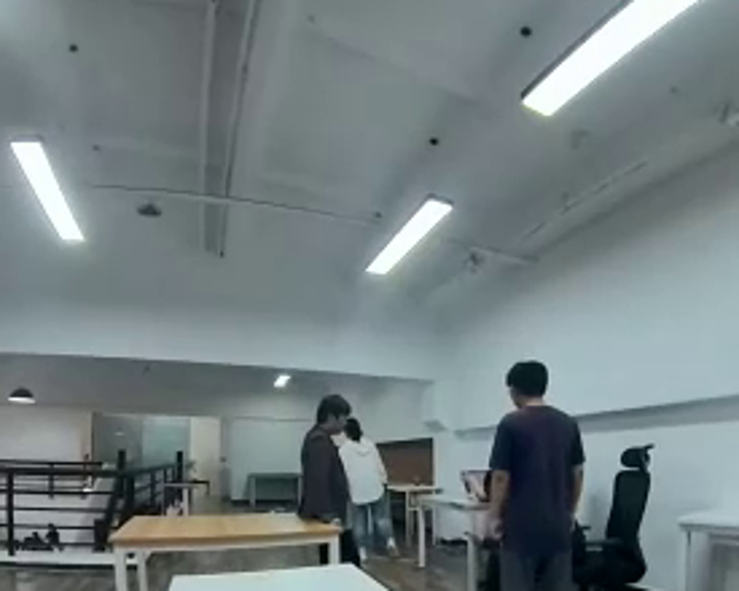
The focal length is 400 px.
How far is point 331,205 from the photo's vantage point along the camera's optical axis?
351.2cm

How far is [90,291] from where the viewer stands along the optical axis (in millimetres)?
3498

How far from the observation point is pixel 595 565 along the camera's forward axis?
165.4cm

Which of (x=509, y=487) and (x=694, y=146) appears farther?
(x=694, y=146)

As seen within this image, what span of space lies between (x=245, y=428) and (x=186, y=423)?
2.526ft

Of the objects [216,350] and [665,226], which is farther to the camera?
[216,350]

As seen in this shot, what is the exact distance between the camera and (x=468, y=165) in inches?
115.31

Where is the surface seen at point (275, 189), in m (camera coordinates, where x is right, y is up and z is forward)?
(-0.744, 0.863, 3.333)

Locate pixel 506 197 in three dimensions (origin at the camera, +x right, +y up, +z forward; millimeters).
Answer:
(1044, 794, 3157)

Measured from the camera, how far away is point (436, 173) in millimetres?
3039

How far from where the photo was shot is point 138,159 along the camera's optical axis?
3011mm

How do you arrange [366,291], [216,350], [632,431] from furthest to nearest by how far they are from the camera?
[366,291] > [216,350] > [632,431]

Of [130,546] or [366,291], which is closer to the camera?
[130,546]

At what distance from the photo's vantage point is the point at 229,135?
8.572 feet

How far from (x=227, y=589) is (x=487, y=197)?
3.099 m

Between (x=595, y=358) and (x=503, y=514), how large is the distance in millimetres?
1716

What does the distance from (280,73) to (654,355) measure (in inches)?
112.46

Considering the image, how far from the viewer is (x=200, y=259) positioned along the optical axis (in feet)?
13.083

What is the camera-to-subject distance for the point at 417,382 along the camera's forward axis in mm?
4773

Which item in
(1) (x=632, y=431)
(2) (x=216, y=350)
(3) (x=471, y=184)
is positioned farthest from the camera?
(2) (x=216, y=350)

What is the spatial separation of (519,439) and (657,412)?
1427 millimetres

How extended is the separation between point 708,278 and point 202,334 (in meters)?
3.995

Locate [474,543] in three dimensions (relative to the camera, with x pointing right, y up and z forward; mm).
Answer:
(743, -1713, 2404)
